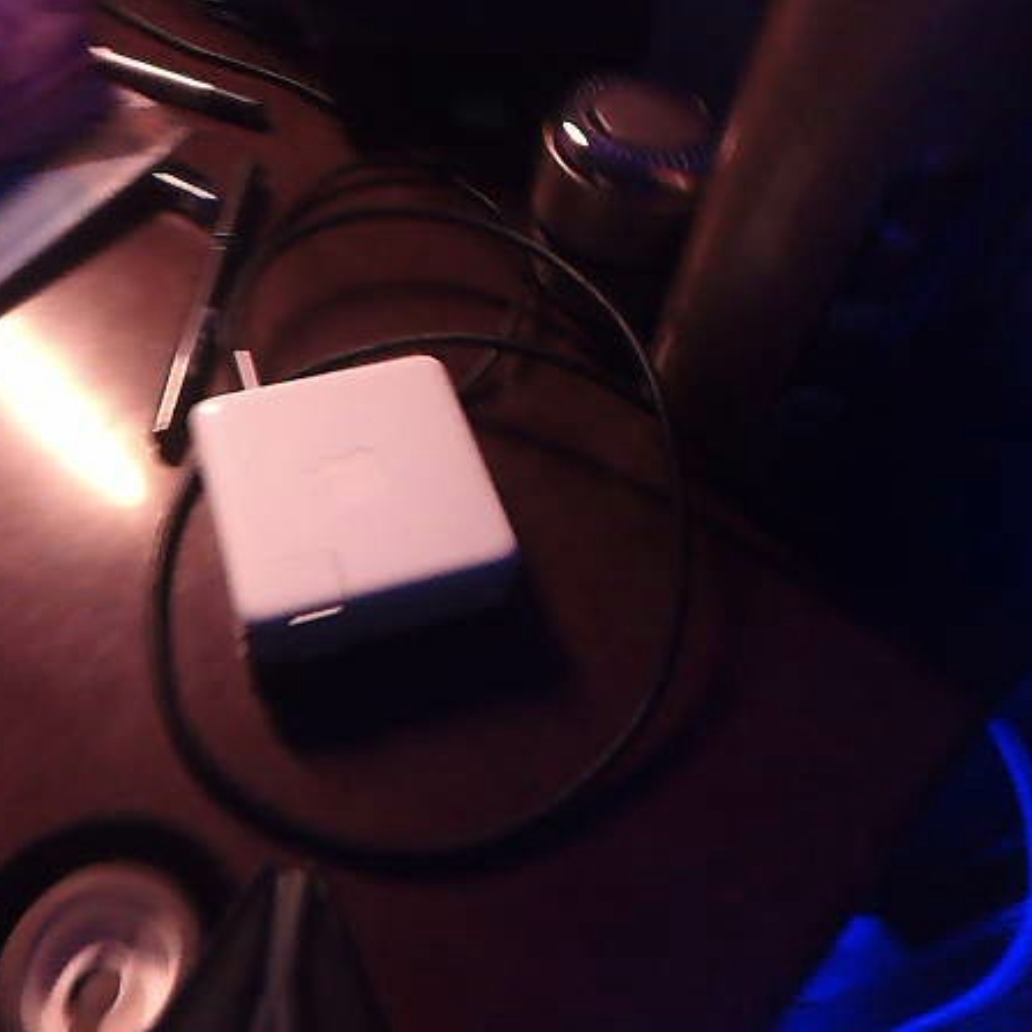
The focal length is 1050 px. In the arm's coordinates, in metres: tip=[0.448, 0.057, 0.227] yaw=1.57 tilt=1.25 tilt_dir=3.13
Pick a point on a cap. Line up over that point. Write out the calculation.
Cap: pixel (84, 966)
Going straight down, the gripper lands: below the picture
Offset right in the picture ≈ -0.047 m
Offset up in the picture ≈ 0.026 m
Picture right, in the arm's axes = (cos(yaw), sin(yaw)) = (cos(1.57), sin(1.57)) = (0.001, 1.000)
Picture up, in the arm's axes = (-sin(yaw), cos(yaw)) = (-1.000, 0.001)
Move = offset right · picture right + offset up · picture up = -0.047 · (0.001, 1.000) + 0.026 · (-1.000, 0.001) = (-0.026, -0.047) m
New position = tip + move = (0.448, 0.057) + (-0.026, -0.047) = (0.422, 0.010) m
Length of the move = √((-0.026)² + (-0.047)²) = 0.054 m
Already lined up (within 0.02 m)? 0.054 ≥ 0.02, so no
